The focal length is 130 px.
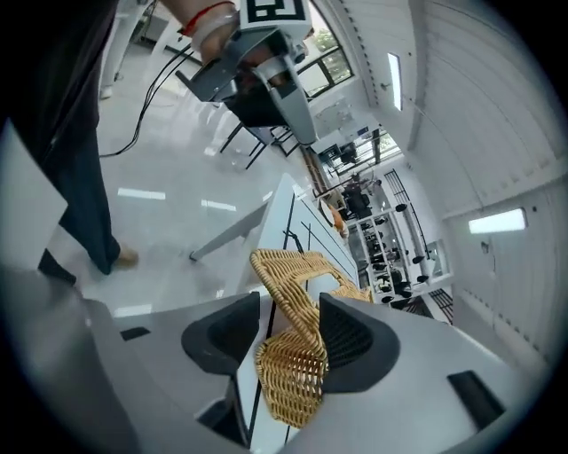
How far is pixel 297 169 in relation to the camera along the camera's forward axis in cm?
295.0

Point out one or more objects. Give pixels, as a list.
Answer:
- lid (291, 280)

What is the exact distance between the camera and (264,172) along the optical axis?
1.777 meters

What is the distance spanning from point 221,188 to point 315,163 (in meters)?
3.720

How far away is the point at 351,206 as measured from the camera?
338.7 cm

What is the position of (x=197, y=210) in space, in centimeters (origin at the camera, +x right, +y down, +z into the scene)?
(-66.4, -13.3, 87.7)

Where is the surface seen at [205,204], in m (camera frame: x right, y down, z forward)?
(-0.641, -0.190, 0.945)

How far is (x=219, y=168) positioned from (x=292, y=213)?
123.8 cm

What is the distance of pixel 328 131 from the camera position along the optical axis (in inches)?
137.54

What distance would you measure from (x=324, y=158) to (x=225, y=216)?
4851 mm

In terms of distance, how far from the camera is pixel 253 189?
4.826ft

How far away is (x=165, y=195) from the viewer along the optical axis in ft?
2.326

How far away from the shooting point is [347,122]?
321.0 cm

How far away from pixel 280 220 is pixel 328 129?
14.797 ft

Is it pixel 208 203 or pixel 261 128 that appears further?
pixel 261 128

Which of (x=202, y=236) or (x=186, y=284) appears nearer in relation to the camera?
(x=186, y=284)

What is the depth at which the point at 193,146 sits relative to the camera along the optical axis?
99.8 cm

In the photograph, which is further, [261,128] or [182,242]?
[261,128]
